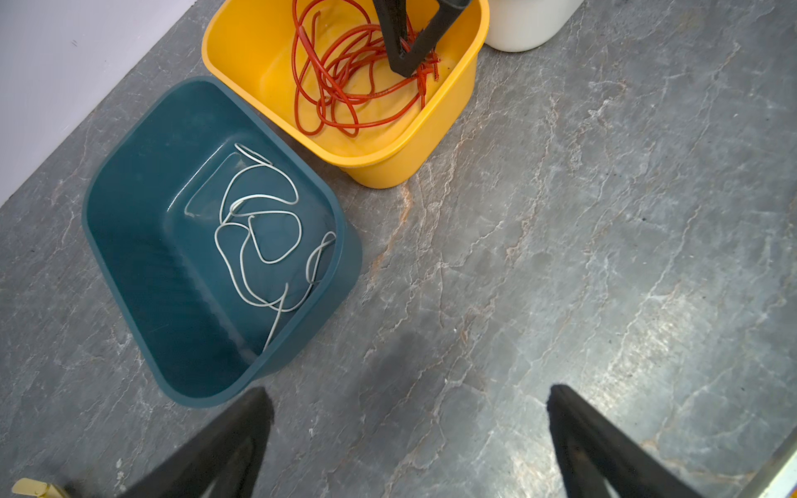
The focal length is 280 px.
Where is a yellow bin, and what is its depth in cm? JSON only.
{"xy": [247, 40], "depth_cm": 28.7}
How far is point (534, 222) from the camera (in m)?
0.216
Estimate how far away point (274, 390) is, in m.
0.233
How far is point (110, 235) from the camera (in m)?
0.244
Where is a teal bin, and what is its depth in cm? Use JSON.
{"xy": [162, 180], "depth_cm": 28.4}
